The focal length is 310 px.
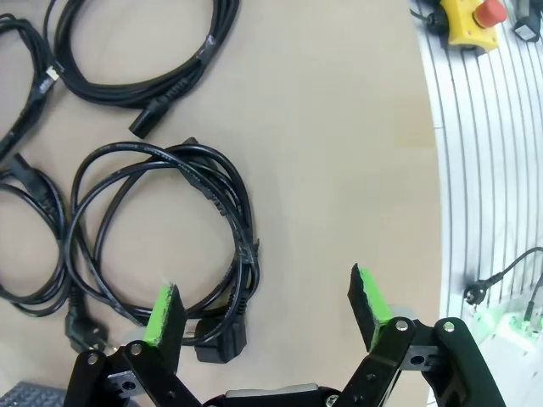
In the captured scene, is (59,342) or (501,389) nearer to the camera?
(59,342)

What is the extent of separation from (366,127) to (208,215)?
0.464 feet

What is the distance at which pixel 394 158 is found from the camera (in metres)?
0.233

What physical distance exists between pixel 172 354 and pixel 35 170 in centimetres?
21.7

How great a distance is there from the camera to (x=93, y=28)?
20.7 centimetres

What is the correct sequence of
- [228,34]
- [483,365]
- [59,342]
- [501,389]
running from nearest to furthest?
[483,365]
[228,34]
[59,342]
[501,389]

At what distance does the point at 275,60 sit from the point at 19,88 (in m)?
0.249

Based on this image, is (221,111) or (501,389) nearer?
(221,111)

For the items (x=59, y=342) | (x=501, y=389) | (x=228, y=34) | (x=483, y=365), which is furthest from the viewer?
(x=501, y=389)

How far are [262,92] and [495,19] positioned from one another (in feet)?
1.098

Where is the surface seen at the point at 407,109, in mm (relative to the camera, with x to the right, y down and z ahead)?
(111, -81, 228)

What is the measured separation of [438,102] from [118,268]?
43.3 centimetres

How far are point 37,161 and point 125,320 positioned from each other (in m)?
0.166

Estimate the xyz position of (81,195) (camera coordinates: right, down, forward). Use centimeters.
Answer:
(-16.1, -1.0, 22.7)

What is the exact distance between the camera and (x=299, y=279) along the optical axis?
0.242 metres

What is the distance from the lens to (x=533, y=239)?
1.320 feet

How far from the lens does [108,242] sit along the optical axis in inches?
9.16

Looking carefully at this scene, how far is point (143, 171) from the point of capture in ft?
0.668

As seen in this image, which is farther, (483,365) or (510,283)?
(510,283)

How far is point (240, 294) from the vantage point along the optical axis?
0.218 meters

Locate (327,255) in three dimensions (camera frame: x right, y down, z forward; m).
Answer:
(0.044, 0.038, 0.241)

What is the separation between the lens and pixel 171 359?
0.351 ft

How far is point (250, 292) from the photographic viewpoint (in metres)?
0.228
